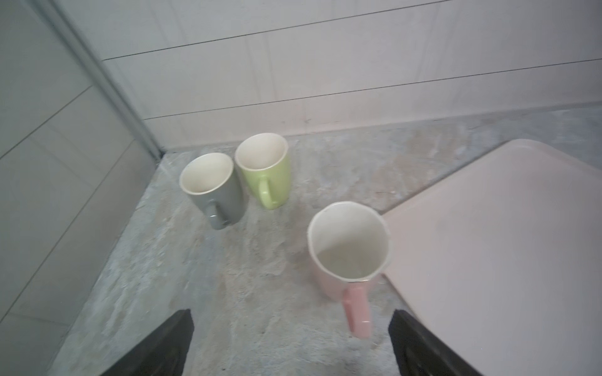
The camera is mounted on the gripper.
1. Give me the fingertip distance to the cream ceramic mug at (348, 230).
182 millimeters
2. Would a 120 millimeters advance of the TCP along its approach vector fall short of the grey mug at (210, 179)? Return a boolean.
true
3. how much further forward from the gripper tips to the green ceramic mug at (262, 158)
290 millimeters
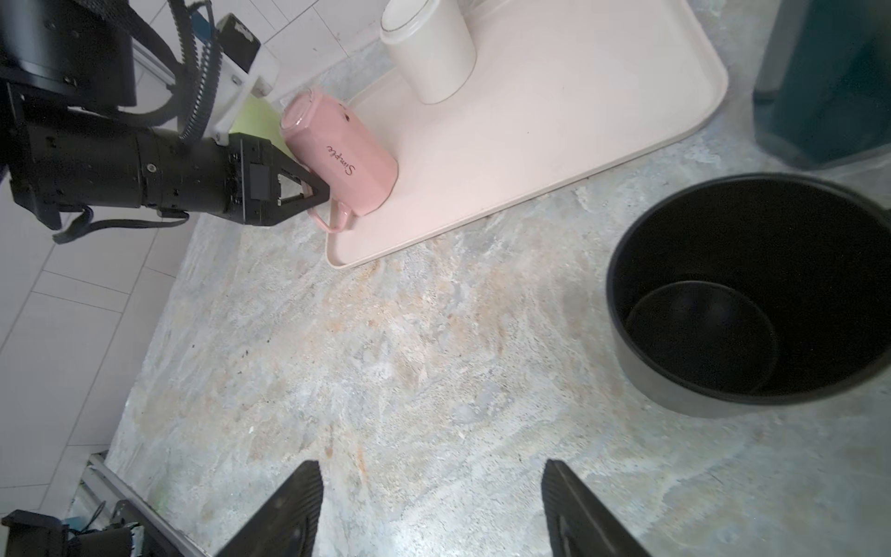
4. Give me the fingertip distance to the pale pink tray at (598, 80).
322 millimeters
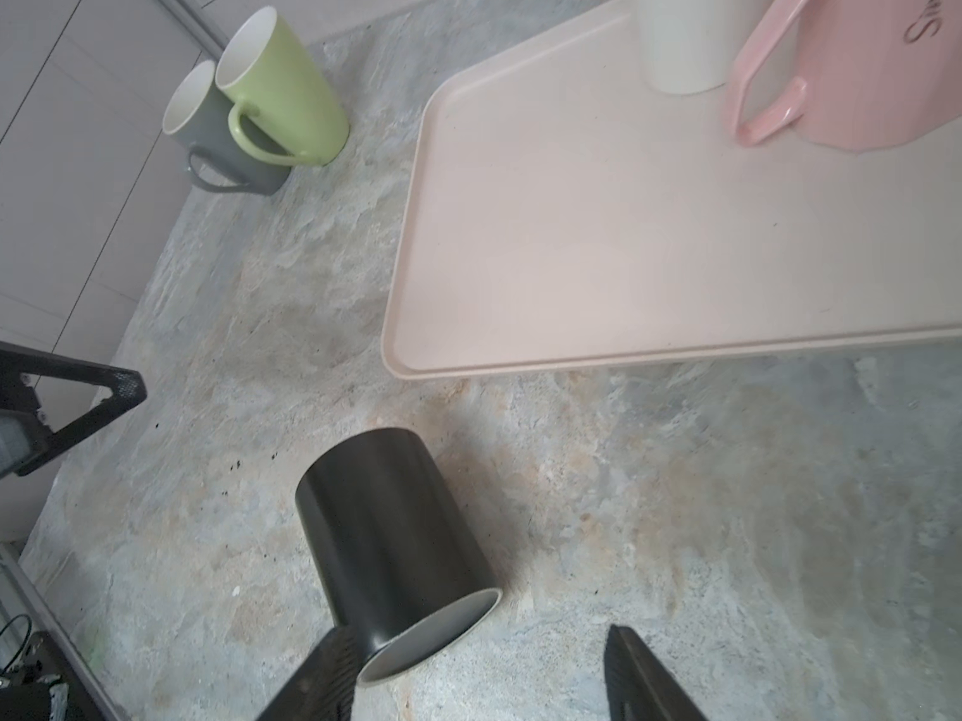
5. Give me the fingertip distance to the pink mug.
278 millimeters
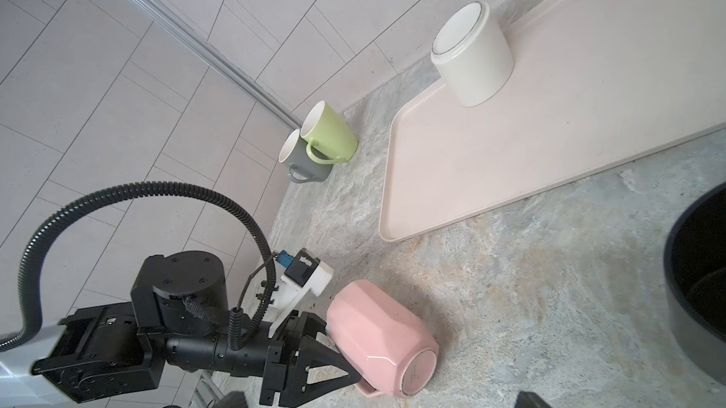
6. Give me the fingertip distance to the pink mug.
175 millimeters
